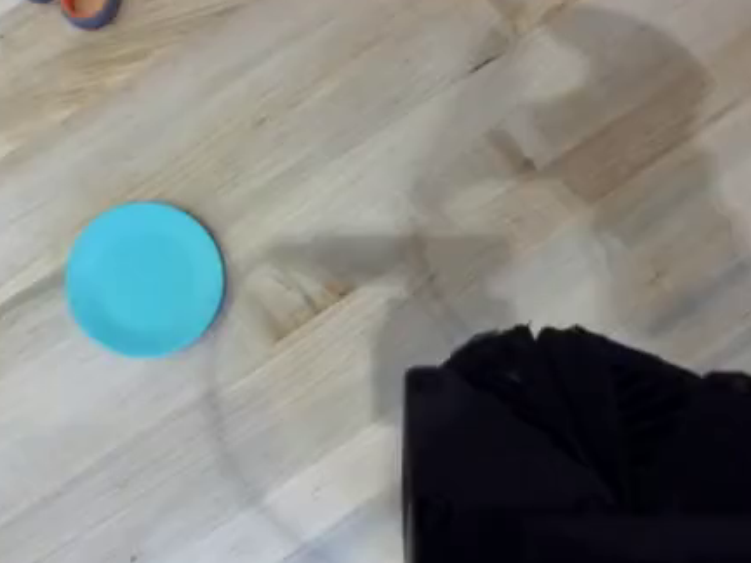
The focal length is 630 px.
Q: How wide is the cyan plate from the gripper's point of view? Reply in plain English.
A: From the image, the width of the cyan plate is estimated at 11.9 cm.
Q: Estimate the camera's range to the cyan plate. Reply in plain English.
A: The estimated depth of the cyan plate from the camera is 47.0 cm.
